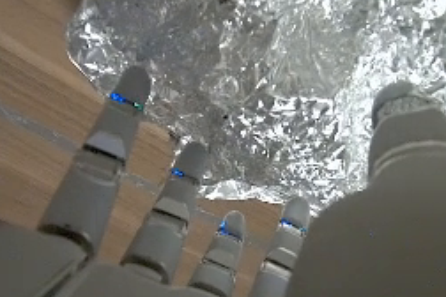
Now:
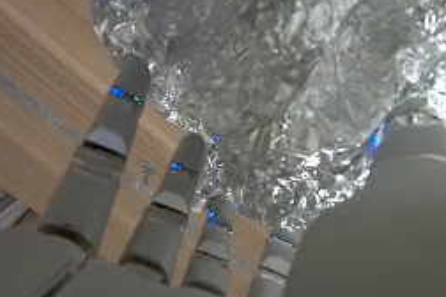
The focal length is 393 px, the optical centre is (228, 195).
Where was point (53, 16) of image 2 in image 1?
[14, 16]
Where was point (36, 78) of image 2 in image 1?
out of view
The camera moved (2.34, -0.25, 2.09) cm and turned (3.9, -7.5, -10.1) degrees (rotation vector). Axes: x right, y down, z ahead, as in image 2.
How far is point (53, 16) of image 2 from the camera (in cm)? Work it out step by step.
Match in image 1: (14, 16)
Lens distortion: small, but non-square pixels can throw off triangulation
Depth by eye ≈ 21.6 cm
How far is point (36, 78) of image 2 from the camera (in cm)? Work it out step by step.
Match in image 1: out of view, so can't triangulate
Depth by eye ≈ 27.3 cm
